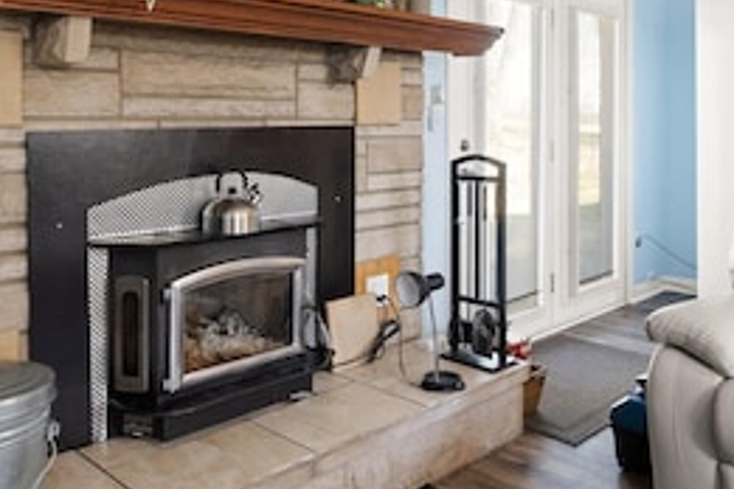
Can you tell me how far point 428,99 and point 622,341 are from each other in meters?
1.81

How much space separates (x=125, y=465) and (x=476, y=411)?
120 cm

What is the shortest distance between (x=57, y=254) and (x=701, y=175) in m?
3.75

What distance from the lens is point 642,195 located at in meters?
5.19

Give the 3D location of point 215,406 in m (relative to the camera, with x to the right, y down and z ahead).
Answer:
(-0.45, 0.45, 2.36)

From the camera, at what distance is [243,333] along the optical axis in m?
2.62

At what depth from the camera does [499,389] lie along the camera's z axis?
114 inches

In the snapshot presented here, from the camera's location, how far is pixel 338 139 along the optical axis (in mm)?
2903

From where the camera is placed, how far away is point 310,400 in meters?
2.62

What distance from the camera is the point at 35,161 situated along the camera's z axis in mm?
2097

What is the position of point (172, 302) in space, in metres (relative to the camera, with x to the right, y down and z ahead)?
(-0.56, 0.15, 2.26)

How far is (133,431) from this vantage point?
7.64 feet

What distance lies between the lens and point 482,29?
307cm

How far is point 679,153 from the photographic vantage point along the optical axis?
5336 millimetres

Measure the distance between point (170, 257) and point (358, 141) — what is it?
39.9 inches

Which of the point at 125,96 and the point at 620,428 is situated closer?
the point at 125,96

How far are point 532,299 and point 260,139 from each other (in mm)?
2214

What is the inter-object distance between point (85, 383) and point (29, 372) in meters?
0.37

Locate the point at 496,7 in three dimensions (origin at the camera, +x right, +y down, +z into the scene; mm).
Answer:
(655, -1220, 3824)

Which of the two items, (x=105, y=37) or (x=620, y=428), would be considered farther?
(x=620, y=428)
